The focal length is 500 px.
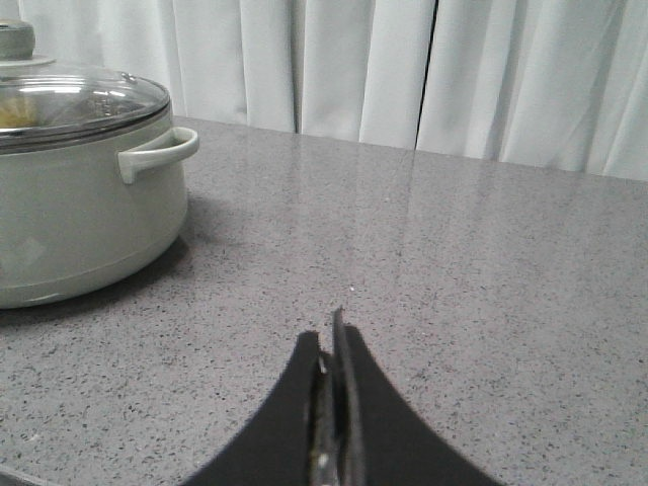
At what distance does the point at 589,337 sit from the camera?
394 millimetres

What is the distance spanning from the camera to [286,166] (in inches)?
27.44

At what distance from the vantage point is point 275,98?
2.690 ft

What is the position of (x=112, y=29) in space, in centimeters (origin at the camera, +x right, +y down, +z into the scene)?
(-35.5, -34.4, 85.8)

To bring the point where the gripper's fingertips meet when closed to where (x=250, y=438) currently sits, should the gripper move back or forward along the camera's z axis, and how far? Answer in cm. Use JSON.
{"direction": "back", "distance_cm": 4.4}

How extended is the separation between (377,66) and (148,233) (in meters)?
0.481

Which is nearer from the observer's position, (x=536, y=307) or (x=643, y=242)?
(x=536, y=307)

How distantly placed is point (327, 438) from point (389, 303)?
0.332m

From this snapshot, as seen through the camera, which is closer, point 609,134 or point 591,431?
point 591,431

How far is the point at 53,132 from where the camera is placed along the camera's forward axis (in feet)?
1.097

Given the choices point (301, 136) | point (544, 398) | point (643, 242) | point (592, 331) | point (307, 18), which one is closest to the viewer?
point (544, 398)

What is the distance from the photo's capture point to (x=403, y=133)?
2.577 ft

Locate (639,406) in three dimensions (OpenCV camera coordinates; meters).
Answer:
(0.211, 0.116, 0.333)

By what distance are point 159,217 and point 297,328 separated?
14.9cm

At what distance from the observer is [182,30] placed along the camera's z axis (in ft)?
2.674

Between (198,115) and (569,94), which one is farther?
(198,115)

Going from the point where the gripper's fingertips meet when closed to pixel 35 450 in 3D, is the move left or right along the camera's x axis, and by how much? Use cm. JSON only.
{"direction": "left", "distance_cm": 16.4}

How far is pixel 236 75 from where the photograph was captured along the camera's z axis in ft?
2.705

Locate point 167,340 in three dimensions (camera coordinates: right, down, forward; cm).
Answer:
(-11.3, 8.0, 36.8)

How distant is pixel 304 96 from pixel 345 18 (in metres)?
0.132

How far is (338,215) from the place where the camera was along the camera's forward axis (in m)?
0.570

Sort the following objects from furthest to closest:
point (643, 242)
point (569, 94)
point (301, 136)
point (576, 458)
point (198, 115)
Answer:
point (198, 115)
point (301, 136)
point (569, 94)
point (643, 242)
point (576, 458)

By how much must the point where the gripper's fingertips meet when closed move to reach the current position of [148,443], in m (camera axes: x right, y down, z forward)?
(-0.103, 0.091, 0.174)

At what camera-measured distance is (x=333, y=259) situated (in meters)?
0.481

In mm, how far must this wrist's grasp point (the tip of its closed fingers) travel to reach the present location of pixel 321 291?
318

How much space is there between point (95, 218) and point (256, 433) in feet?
1.103

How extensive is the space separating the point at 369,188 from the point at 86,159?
1.204 feet
